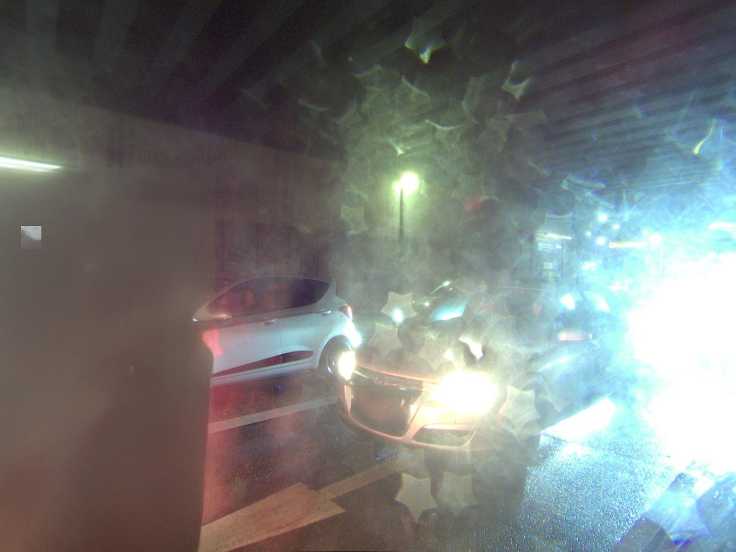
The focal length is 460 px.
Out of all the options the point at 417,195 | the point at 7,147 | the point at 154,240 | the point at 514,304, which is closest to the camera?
the point at 514,304

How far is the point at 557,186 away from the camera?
2140cm

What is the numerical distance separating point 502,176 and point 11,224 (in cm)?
1658

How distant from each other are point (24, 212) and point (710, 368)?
12.6 metres

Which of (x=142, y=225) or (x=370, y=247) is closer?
(x=142, y=225)

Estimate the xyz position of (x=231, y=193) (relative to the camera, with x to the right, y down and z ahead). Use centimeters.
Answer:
(-363, -210, 1190)

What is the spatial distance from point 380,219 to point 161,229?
757 centimetres

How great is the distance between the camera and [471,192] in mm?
19984

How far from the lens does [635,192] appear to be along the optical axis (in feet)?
74.1

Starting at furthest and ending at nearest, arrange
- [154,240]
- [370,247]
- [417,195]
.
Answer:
[417,195]
[370,247]
[154,240]

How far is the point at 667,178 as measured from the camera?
1920cm

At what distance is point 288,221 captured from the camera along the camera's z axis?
13.2 m

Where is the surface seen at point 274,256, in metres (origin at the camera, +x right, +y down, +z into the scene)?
(-2.67, -0.53, 12.91)

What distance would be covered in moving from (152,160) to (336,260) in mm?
6095

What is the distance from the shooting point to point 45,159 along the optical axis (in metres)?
8.97

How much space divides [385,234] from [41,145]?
33.7ft

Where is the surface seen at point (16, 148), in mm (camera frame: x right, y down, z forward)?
(-6908, -2404, 8624)

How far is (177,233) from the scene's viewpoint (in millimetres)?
10939

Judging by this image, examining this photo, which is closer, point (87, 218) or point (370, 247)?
point (87, 218)

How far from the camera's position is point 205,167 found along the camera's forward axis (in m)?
11.4

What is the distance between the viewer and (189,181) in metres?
11.1

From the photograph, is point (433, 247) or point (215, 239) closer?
point (215, 239)

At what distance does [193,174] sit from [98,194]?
88.9 inches
